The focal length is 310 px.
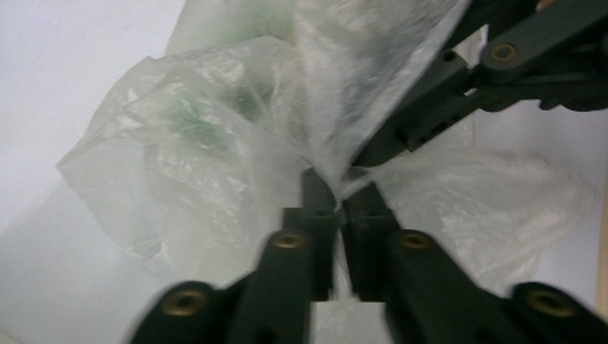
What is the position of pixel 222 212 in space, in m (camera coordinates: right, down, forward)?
(-0.040, 0.020, 0.153)

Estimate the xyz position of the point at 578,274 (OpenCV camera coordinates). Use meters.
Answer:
(0.168, 0.063, 0.189)

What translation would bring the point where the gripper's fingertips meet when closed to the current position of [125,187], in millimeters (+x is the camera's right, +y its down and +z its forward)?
(-104, 0, 49)

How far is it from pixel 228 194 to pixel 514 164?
0.595 feet

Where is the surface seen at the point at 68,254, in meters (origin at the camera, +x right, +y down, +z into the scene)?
(-0.125, 0.043, 0.163)

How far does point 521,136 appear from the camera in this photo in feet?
0.746

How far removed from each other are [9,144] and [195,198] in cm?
12.9

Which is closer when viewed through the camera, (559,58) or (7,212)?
(559,58)

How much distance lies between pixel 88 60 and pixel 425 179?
0.777 feet

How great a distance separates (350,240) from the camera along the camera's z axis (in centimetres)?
8.0

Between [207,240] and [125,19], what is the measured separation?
7.38 inches

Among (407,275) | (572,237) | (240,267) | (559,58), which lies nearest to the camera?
(407,275)

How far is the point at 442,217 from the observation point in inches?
7.03

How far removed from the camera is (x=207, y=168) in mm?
152

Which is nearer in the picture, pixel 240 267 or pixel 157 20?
pixel 240 267

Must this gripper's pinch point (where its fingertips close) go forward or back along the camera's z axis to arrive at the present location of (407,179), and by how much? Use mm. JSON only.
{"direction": "forward", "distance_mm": 69}

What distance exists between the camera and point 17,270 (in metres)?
0.158

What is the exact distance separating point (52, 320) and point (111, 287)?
28 millimetres

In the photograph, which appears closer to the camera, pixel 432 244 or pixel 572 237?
pixel 432 244

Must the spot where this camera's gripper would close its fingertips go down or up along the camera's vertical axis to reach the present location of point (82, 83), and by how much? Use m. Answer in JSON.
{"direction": "up", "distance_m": 0.066}

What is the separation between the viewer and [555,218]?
18.9 centimetres

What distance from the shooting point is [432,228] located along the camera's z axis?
179 millimetres

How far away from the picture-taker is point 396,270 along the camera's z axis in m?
0.062

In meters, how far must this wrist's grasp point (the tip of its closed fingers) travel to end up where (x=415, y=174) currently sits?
0.090

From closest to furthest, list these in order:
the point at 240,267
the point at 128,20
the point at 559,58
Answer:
the point at 559,58 < the point at 240,267 < the point at 128,20

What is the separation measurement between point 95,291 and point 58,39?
179 mm

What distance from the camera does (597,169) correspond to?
0.224 meters
